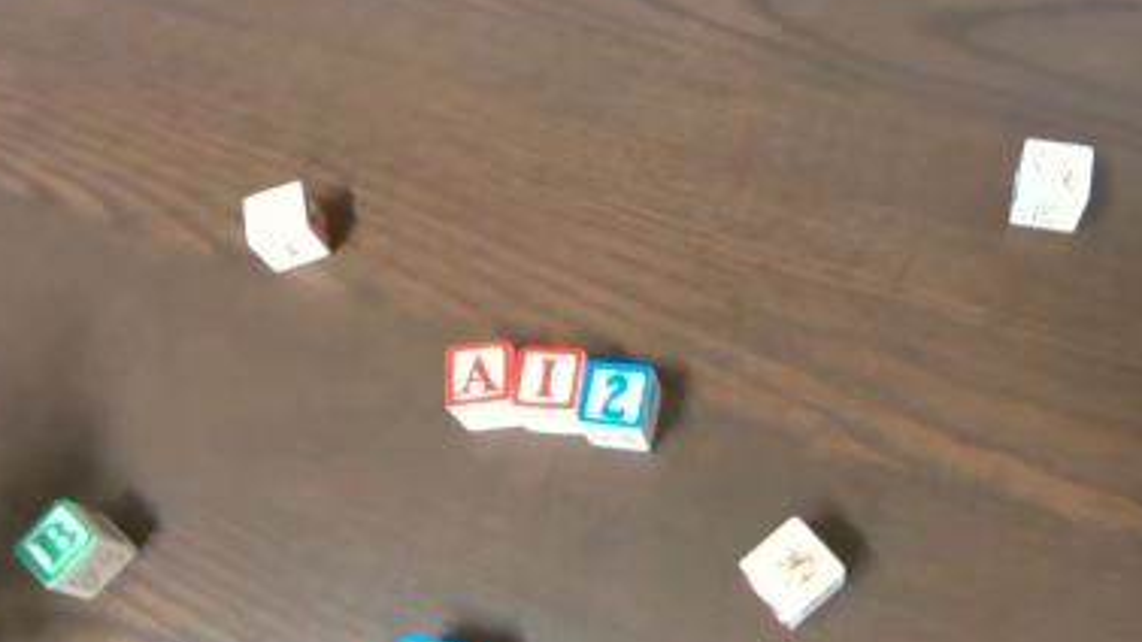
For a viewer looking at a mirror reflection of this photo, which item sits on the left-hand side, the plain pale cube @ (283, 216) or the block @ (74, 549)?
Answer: the plain pale cube
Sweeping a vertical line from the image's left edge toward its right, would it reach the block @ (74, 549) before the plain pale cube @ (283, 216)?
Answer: yes
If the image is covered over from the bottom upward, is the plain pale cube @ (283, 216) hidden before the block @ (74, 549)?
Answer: no
